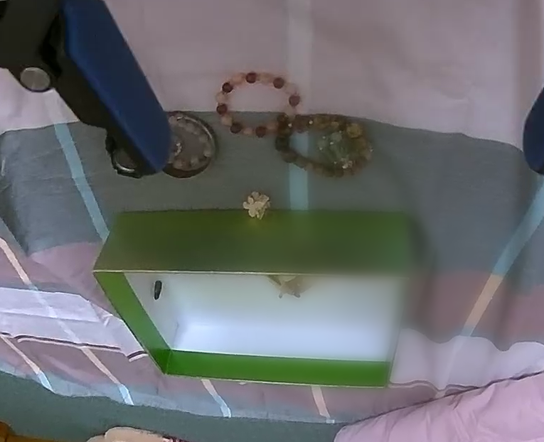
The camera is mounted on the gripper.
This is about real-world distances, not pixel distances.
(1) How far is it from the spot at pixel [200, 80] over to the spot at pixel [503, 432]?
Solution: Roughly 58.6 cm.
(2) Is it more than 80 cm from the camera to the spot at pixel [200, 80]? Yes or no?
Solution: No.
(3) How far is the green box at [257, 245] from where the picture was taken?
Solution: Roughly 35.7 cm.
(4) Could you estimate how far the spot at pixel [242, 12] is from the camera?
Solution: Roughly 26.3 cm.
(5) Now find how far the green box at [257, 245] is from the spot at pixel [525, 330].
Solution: Roughly 34.8 cm.
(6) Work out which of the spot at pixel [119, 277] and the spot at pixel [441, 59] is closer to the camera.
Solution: The spot at pixel [441, 59].
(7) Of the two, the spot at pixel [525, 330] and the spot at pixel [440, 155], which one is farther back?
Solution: The spot at pixel [525, 330].
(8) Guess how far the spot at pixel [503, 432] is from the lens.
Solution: Roughly 50.5 cm.
